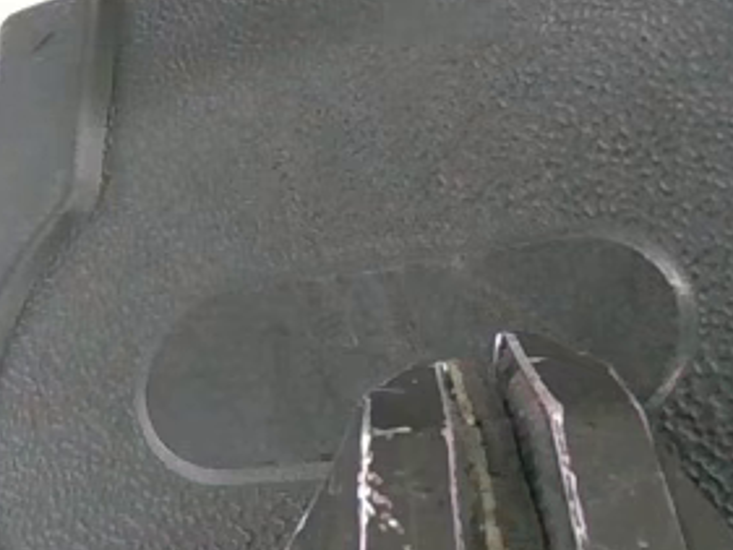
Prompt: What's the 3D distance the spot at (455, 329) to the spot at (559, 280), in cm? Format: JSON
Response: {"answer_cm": 1.4}

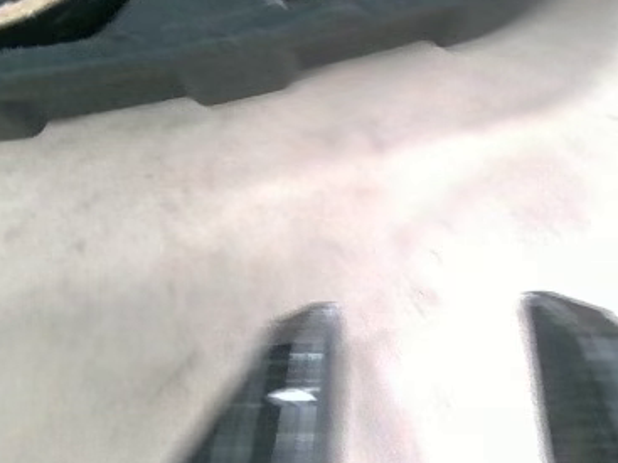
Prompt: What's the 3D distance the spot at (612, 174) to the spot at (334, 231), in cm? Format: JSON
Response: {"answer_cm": 5.6}

